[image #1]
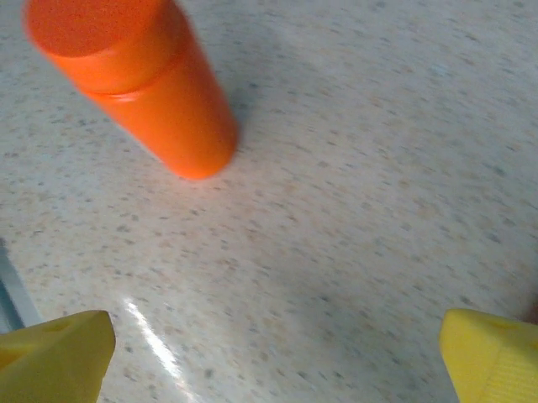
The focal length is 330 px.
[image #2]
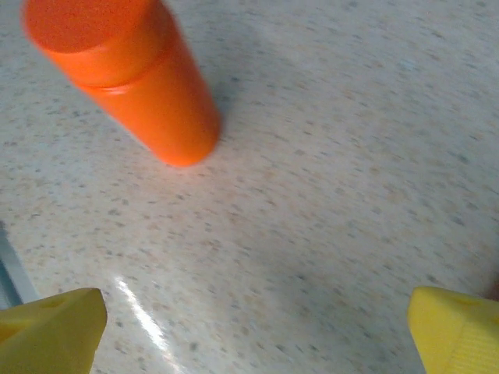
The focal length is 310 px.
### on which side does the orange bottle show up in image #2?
Left.

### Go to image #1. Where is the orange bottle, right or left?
Left.

